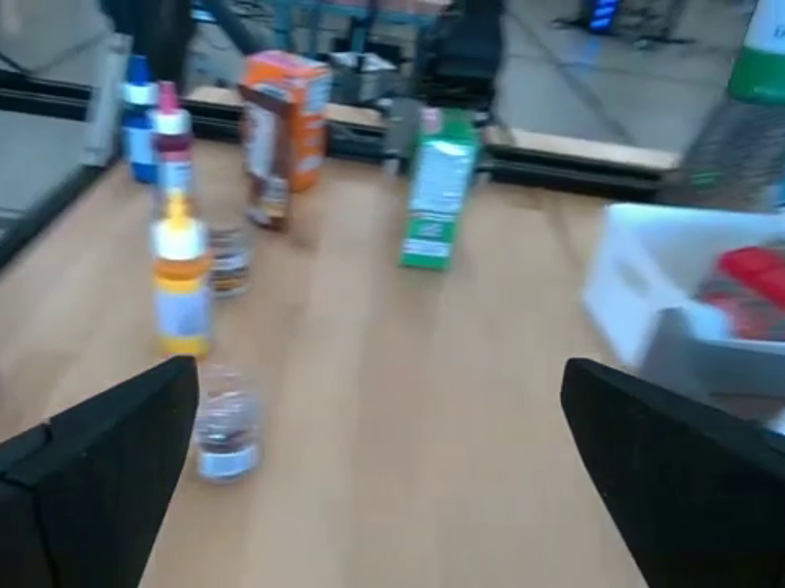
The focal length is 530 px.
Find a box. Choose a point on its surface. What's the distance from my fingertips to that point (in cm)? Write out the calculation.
Where the fingertips would meet: pixel (387, 380), depth: about 10.9 cm
Box: pixel (448, 139), depth: about 40.3 cm
Ahead = object depth - fingertip depth = 40.3 - 10.9 = 29.4 cm
Right of the fingertips: about 7.6 cm
Down from the fingertips: about -13.3 cm
Total distance = sqrt(ahead^2 + right^2 + down^2) = sqrt(29.4^2 + 7.6^2 + (-13.3)^2) = 33.2 cm
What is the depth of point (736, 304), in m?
0.369
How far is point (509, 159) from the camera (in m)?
0.660
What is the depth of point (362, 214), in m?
0.539
